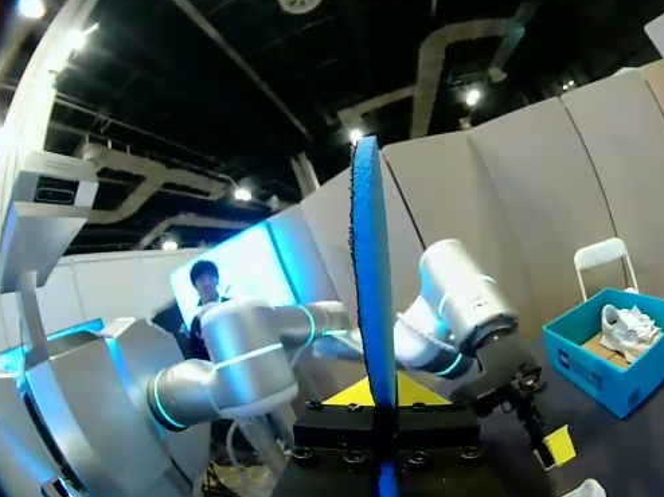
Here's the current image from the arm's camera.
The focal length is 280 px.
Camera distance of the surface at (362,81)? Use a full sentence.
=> Looking through the camera, the surface at (362,81) is about 4.136 meters away.
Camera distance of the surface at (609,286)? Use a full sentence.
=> Looking through the camera, the surface at (609,286) is about 1.294 meters away.
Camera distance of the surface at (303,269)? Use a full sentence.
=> Looking through the camera, the surface at (303,269) is about 2.145 meters away.
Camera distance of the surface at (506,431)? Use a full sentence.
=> Looking through the camera, the surface at (506,431) is about 0.486 meters away.
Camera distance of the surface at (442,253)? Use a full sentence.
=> Looking through the camera, the surface at (442,253) is about 0.429 meters away.
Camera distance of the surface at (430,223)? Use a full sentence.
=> Looking through the camera, the surface at (430,223) is about 1.647 meters away.
